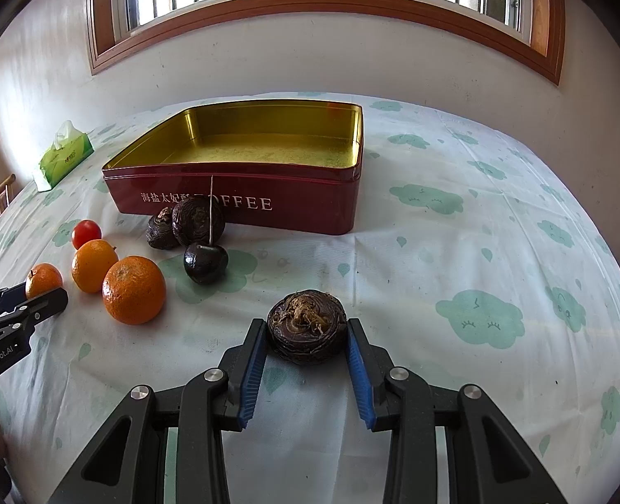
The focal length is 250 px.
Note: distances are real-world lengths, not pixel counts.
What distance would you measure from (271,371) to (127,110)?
1.003 meters

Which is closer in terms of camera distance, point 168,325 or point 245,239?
point 168,325

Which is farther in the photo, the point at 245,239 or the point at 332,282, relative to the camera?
the point at 245,239

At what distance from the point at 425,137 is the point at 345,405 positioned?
0.365 m

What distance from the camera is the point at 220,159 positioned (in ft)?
0.854

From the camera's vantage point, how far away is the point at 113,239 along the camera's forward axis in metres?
0.176

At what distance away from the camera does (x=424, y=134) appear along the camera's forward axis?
0.334 meters

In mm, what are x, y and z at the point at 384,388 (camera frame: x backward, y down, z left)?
(-69, 43, -24)

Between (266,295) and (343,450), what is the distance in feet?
0.306

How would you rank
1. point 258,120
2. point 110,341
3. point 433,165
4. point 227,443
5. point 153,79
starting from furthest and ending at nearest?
point 153,79 → point 258,120 → point 433,165 → point 110,341 → point 227,443

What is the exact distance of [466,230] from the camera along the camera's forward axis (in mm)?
183

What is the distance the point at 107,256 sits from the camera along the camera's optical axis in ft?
0.442

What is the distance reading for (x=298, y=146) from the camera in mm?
276

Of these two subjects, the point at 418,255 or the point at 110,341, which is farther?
the point at 418,255

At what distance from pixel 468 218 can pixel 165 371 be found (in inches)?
9.93

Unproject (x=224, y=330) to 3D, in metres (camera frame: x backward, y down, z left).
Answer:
(-0.126, 0.042, 0.046)

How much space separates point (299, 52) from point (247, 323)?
0.655 meters

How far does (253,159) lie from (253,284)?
0.164 meters

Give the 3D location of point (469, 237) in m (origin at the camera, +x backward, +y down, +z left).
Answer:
(-0.178, -0.013, -0.131)

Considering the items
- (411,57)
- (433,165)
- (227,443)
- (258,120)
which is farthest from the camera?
(411,57)

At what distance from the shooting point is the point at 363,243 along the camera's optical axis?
17.0 centimetres

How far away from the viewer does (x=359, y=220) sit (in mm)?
186

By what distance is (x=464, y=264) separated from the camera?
158mm
